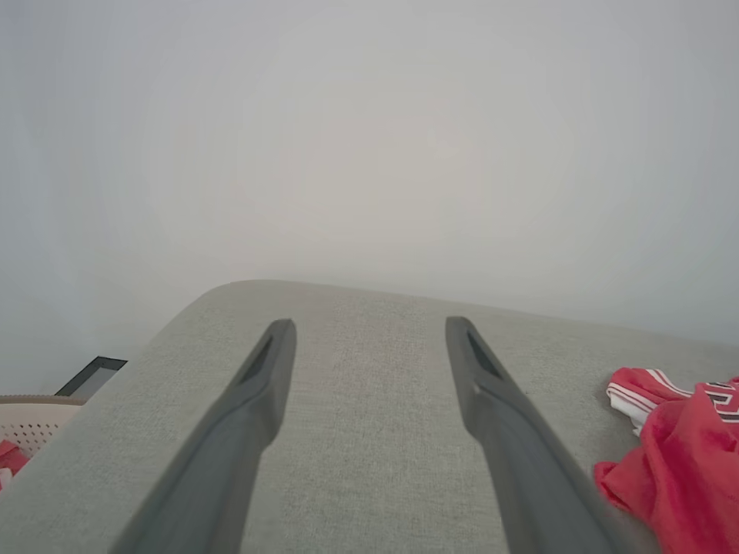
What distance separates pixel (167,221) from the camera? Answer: 65.0 centimetres
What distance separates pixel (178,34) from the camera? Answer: 50.0 centimetres
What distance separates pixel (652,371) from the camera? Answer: 36.7 centimetres
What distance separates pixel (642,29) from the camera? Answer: 45.6 centimetres
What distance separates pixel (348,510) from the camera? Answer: 25.5 centimetres
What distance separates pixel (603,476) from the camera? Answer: 27.2 centimetres
